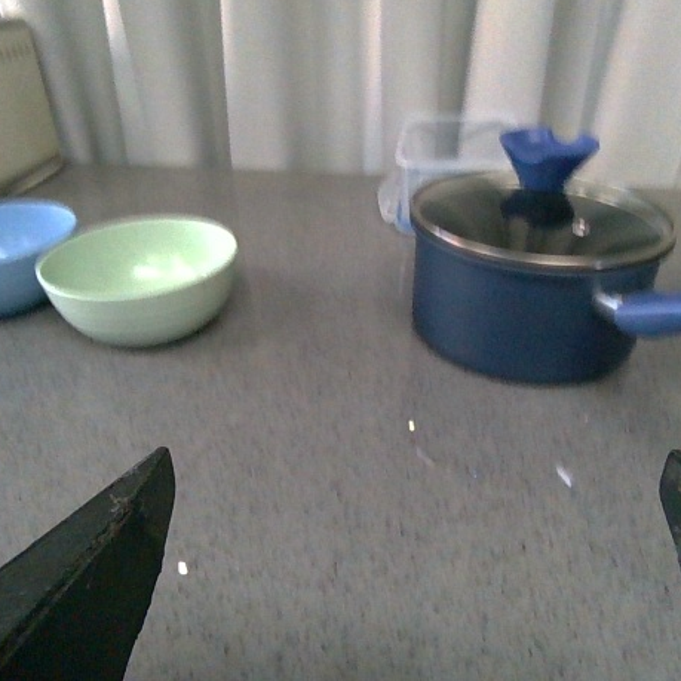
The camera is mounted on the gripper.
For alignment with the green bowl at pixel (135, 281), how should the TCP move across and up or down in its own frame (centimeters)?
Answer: 18.7 centimeters left, 13.0 centimeters down
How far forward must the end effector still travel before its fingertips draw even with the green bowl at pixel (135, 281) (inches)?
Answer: 13.8 inches
